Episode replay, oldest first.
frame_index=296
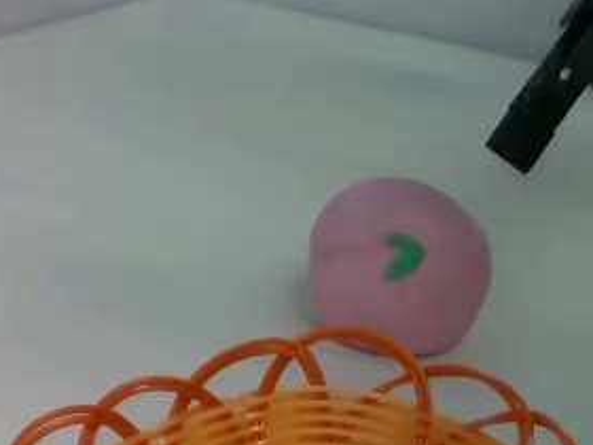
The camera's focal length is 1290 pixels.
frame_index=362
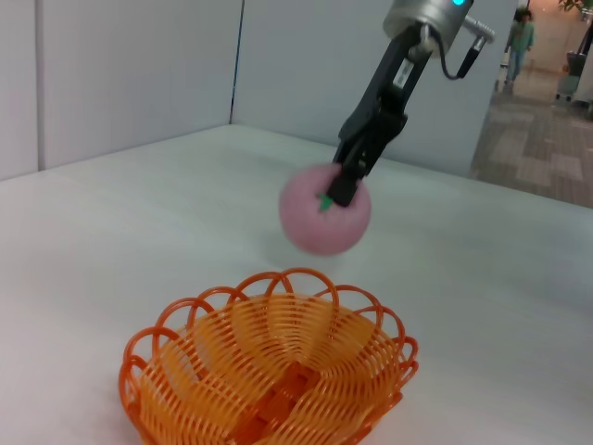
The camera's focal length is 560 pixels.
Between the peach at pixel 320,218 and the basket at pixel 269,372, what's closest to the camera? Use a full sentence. In the depth comparison of the peach at pixel 320,218 and the basket at pixel 269,372, the closer one is the basket.
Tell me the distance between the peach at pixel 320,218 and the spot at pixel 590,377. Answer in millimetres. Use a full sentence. Taking depth into account, the peach at pixel 320,218 and the spot at pixel 590,377 are 204 millimetres apart.
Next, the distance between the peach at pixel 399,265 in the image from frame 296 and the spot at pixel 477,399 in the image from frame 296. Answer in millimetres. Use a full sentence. A straight line from the peach at pixel 399,265 in the image from frame 296 to the spot at pixel 477,399 in the image from frame 296 would be 50 millimetres long.
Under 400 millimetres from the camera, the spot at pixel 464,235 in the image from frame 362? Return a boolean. False
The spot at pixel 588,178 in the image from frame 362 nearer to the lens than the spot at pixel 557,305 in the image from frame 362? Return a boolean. False
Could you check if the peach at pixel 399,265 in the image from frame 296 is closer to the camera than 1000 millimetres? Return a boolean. True
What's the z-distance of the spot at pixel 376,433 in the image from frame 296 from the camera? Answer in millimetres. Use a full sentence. The distance from the camera to the spot at pixel 376,433 in the image from frame 296 is 334 millimetres.
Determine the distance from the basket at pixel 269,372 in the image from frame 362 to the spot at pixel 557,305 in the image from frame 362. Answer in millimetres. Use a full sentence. The spot at pixel 557,305 in the image from frame 362 lies at a distance from the basket at pixel 269,372 in the image from frame 362 of about 267 millimetres.
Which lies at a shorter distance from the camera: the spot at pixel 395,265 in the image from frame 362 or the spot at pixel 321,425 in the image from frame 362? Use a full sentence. Between the spot at pixel 395,265 in the image from frame 362 and the spot at pixel 321,425 in the image from frame 362, the one more in the foreground is the spot at pixel 321,425 in the image from frame 362.
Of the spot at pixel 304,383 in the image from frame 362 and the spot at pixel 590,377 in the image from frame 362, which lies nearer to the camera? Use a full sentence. Comparing how far the spot at pixel 304,383 in the image from frame 362 and the spot at pixel 590,377 in the image from frame 362 are from the camera, the nearer is the spot at pixel 304,383 in the image from frame 362.
